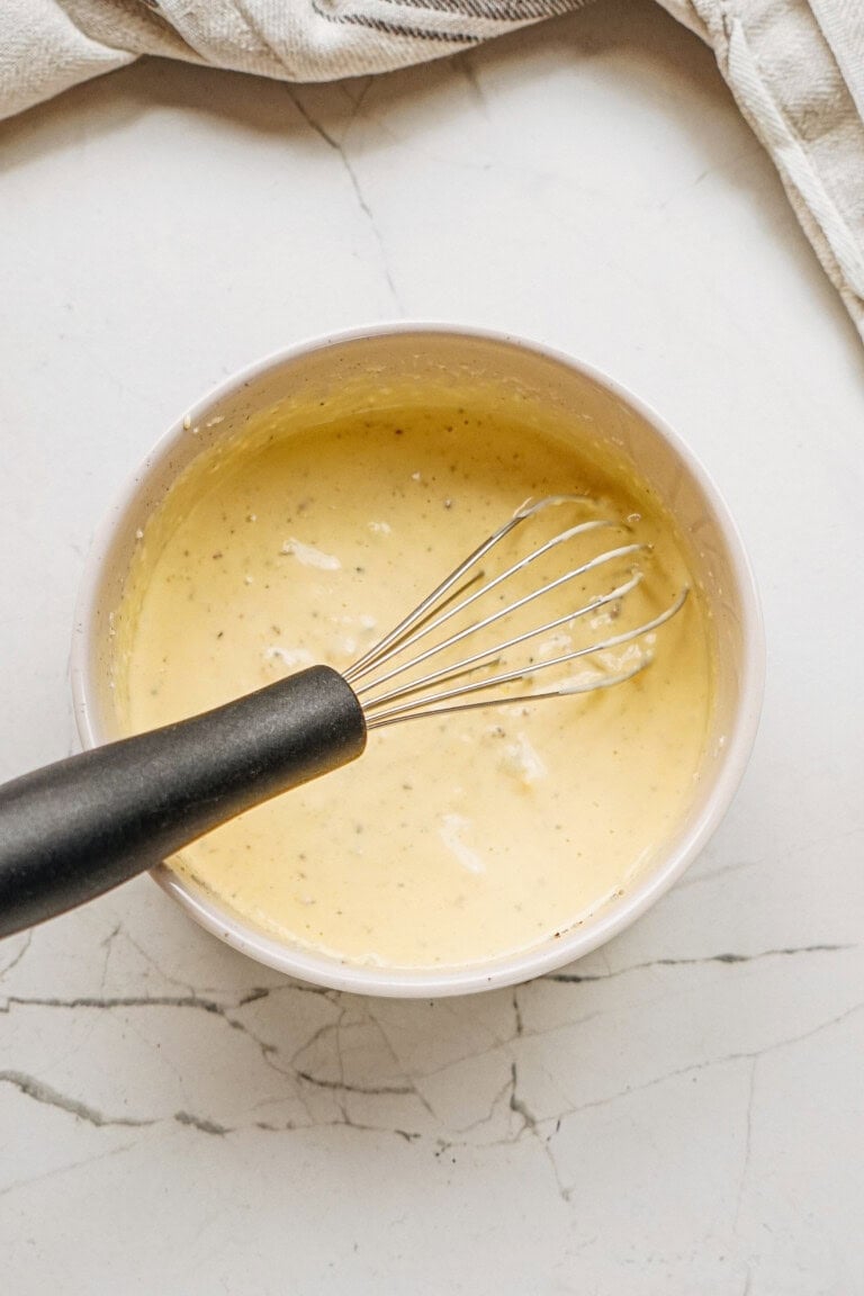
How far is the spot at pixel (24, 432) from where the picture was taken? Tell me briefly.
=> Looks like 22 in.
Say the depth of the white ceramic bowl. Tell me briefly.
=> Close to 21 in.
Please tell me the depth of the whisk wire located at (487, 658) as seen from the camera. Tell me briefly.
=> Close to 22 in.
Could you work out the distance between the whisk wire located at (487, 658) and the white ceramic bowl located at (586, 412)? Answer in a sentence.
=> That's roughly 3 in.
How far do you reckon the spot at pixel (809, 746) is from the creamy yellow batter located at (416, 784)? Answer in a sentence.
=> I get 5 in.
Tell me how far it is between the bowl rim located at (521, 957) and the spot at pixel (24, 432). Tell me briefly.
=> Approximately 8 in.
